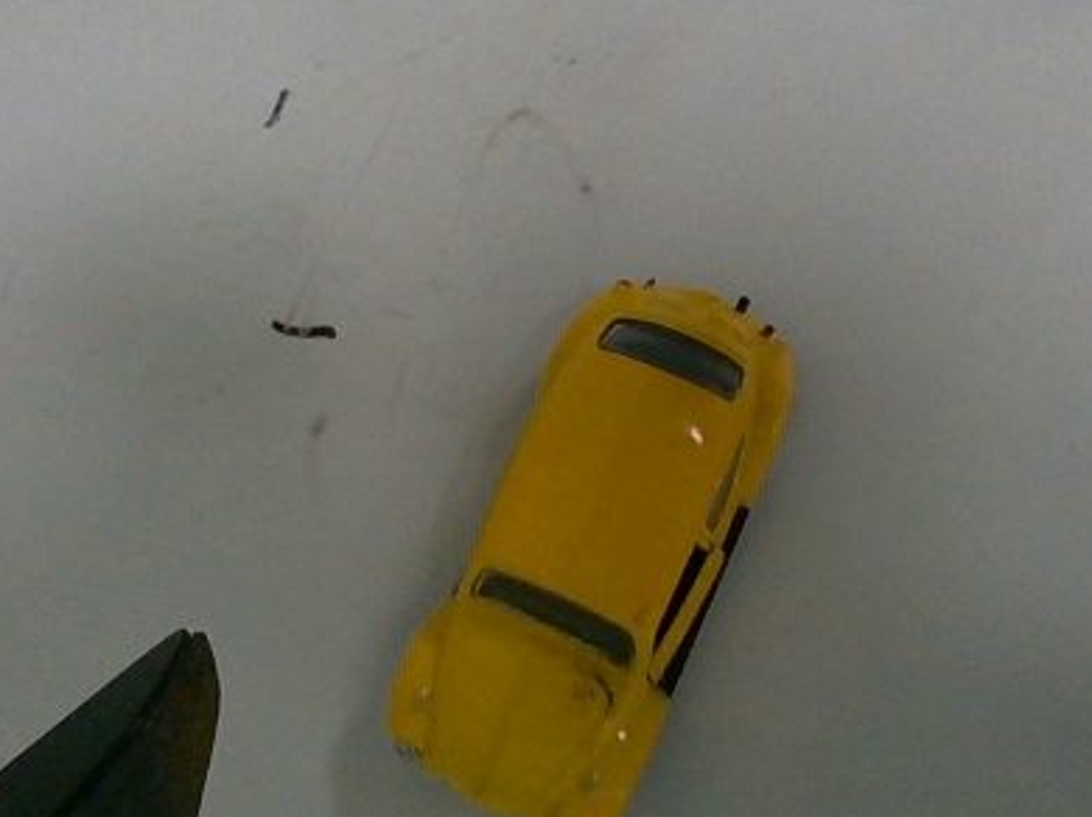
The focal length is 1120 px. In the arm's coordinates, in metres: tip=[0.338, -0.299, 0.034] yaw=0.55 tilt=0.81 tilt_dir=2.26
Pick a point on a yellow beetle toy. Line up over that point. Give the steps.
Yellow beetle toy: at (603, 552)
Spot straight below the gripper: (669, 676)
Offset right in the picture ≈ -0.009 m
Offset up in the picture ≈ 0.017 m
Picture right, in the arm's axes = (cos(yaw), sin(yaw)) = (cos(0.55), sin(0.55)) = (0.853, 0.523)
Picture up, in the arm's axes = (-sin(yaw), cos(yaw)) = (-0.523, 0.853)
Move = offset right × picture right + offset up × picture up = -0.009 × (0.853, 0.523) + 0.017 × (-0.523, 0.853) = (-0.017, 0.010) m
Target = tip + move = (0.338, -0.299) + (-0.017, 0.010) = (0.321, -0.289) m
Distance to move = √((-0.017)² + 0.010²) = 0.01972 m
Lined up before moving (within 0.02 m)? 0.01972 < 0.02, so yes
